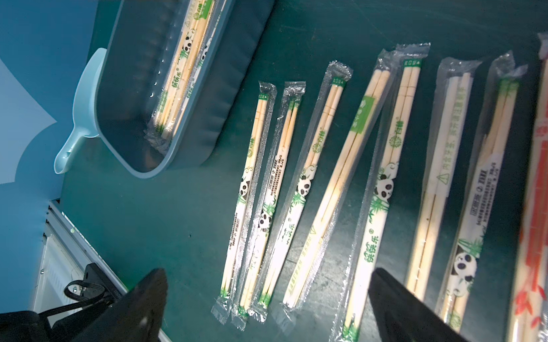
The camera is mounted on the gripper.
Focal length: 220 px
Looking at this photo, what's the depth of the surface at x=407, y=204? Roughly is fine. Reply in plain English.
Roughly 17 centimetres from the viewpoint.
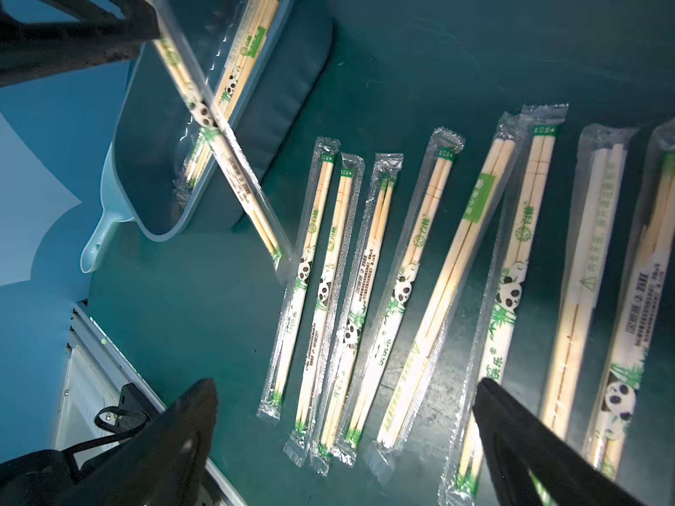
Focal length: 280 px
Looking at this photo, what's the depth of the surface at x=483, y=281? Roughly is fine. Reply in plain English.
Roughly 17 centimetres from the viewpoint.
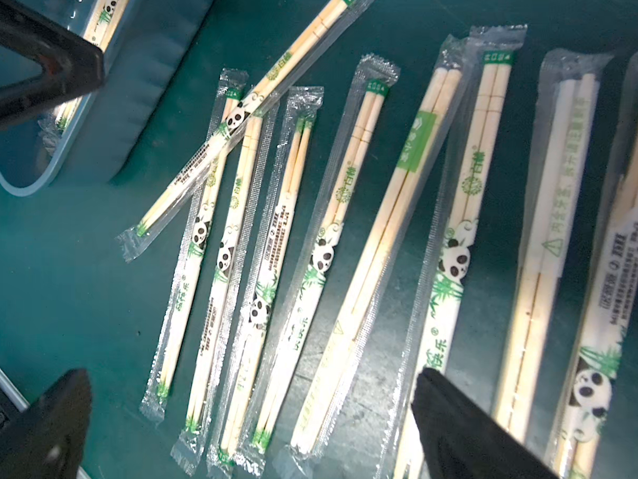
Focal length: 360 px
Looking at this photo, what's the depth of the surface at x=281, y=315? Roughly is fine. Reply in plain English.
Roughly 21 centimetres from the viewpoint.
